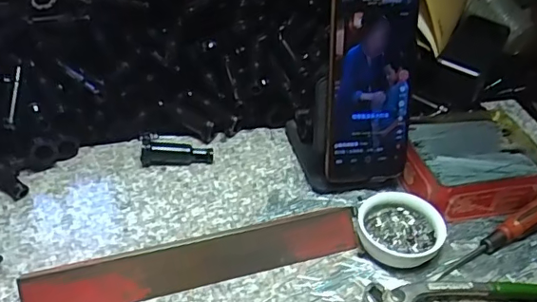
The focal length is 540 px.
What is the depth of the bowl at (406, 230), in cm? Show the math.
Edge pixels: (356, 230), (447, 230)
Physical size ≈ 7.7 cm
Size in the image = 447 - 356 = 91 px
Depth = focal length × physical size / size in the image = 540 × 7.7 / 91 = 45.7 cm
